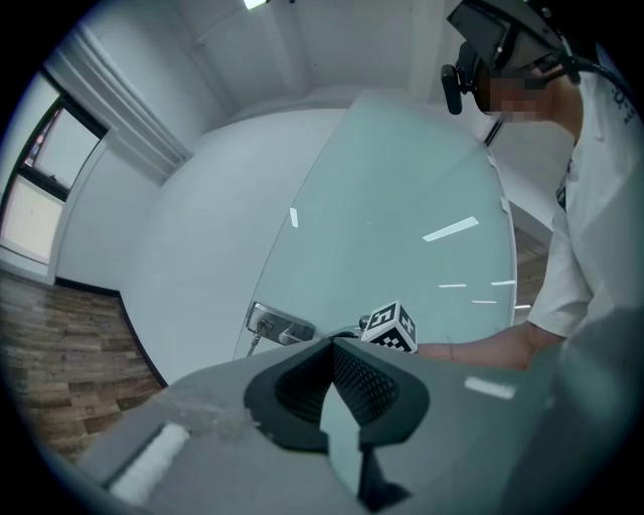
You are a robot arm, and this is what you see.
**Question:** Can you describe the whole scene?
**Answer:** A fisheye view shows a room with white walls, a wood-look floor and a large pale green, glass-like panel with a metal fitting near its lower edge. On the right, a person in a white top wears a dark headset, with an arm reaching toward a cube with black and white markers. Dark gripper jaws are in the foreground, and a window is on the left.

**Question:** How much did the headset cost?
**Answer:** The photo can't tell us that.

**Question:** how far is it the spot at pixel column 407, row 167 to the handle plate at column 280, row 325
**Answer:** Approx. 74.6 cm.

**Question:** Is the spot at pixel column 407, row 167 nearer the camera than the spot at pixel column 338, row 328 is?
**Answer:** No.

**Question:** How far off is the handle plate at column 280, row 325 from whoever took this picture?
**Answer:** Approx. 33.8 cm.

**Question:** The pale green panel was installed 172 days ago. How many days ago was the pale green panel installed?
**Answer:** 172 days ago

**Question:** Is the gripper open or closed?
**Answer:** It looks open.

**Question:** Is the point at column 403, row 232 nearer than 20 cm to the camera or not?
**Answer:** No.

